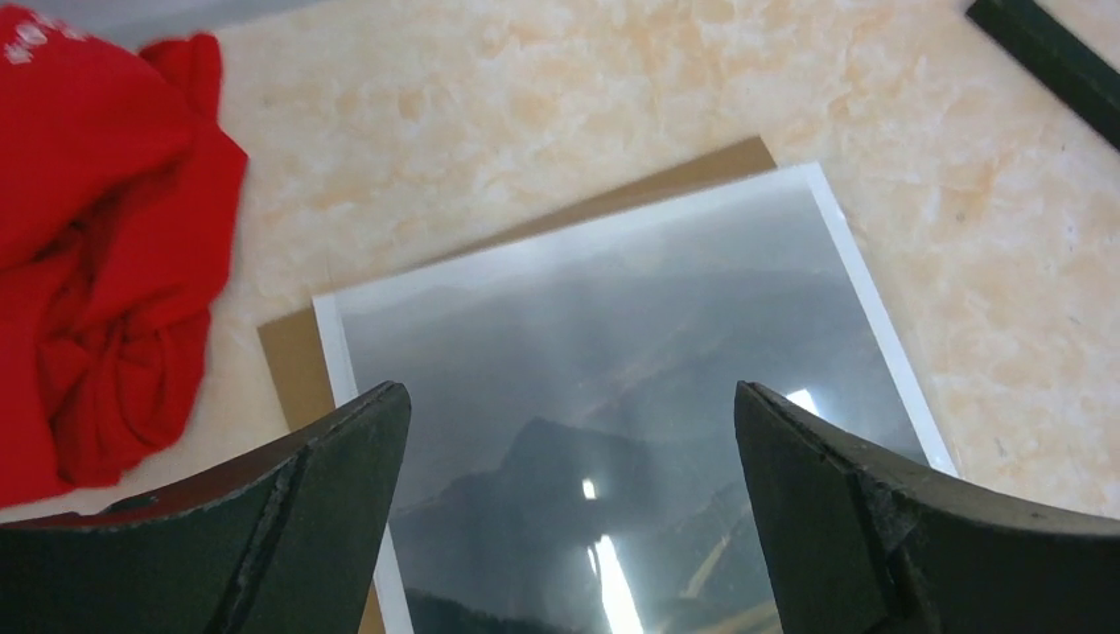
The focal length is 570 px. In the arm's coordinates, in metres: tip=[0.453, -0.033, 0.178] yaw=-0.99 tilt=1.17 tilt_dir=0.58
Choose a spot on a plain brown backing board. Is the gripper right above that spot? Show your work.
Plain brown backing board: pixel (289, 336)
Where the gripper would land: (566, 442)
Gap right in the image ≈ -0.148 m
Gap up in the image ≈ 0.054 m
Image right, in the arm's axes = (cos(yaw), sin(yaw)) = (cos(-0.99), sin(-0.99)) = (0.549, -0.836)
Image up, in the arm's axes = (-sin(yaw), cos(yaw)) = (0.836, 0.549)
Move = gap right × image right + gap up × image up = -0.148 × (0.549, -0.836) + 0.054 × (0.836, 0.549) = (-0.036, 0.153) m
New position = tip + move = (0.453, -0.033) + (-0.036, 0.153) = (0.417, 0.120) m
Distance to move = √((-0.036)² + 0.153²) = 0.157 m
Lined up (within 0.02 m)? 0.157 ≥ 0.02, so no
